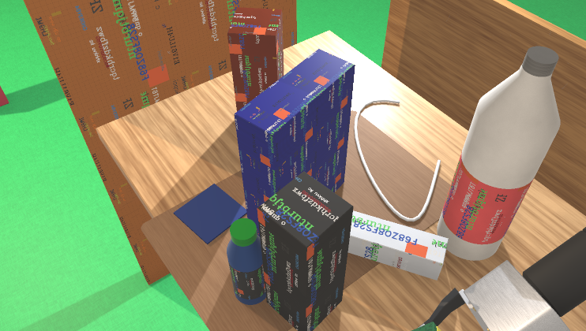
Distance of the tile at (210, 213) relative to pixel (9, 221), in mm?
Answer:
roughly 1216 millimeters
From the camera's point of view, how much farther is pixel (134, 75) than the tile at (210, 213), in mm?
Answer:
roughly 276 millimeters
Estimate how far from the lens the box at (397, 245) is. (in mm)
Answer:
roughly 670 millimeters
